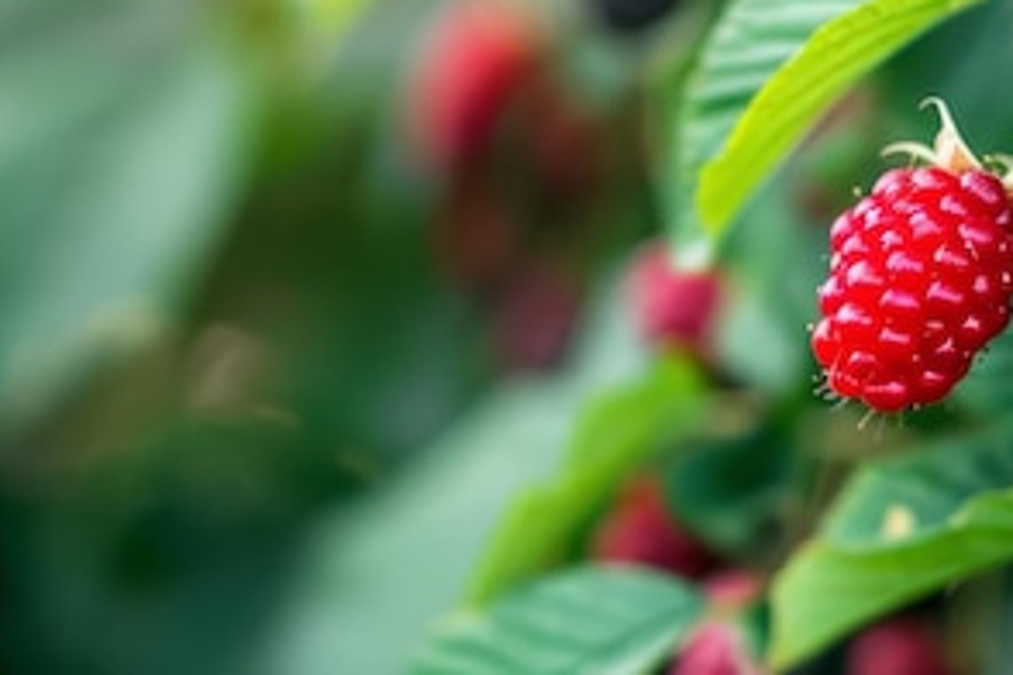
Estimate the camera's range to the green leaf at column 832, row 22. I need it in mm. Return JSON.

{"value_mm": 337}

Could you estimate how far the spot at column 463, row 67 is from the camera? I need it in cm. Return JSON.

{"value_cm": 61.8}

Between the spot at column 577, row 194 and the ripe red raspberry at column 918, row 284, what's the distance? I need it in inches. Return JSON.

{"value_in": 12.5}

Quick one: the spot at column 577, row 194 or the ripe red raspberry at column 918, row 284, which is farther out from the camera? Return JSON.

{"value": "spot at column 577, row 194"}

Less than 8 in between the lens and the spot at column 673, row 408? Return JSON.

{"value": false}

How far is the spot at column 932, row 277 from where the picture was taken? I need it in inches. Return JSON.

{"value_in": 12.7}

